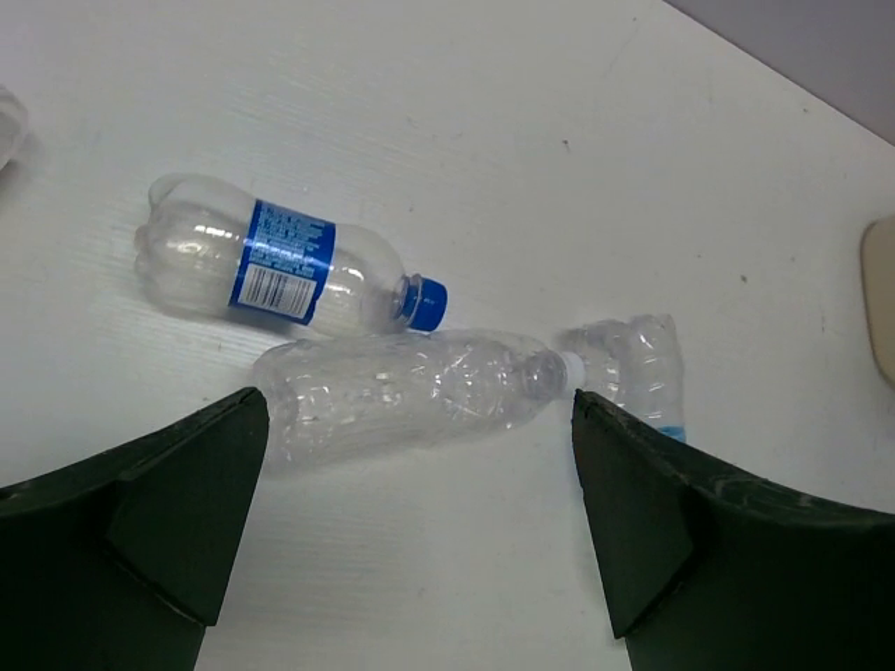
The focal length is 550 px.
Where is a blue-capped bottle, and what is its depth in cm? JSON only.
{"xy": [218, 250], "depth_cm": 25.6}
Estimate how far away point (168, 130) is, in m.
0.301
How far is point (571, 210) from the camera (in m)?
0.406
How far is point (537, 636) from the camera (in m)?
0.363
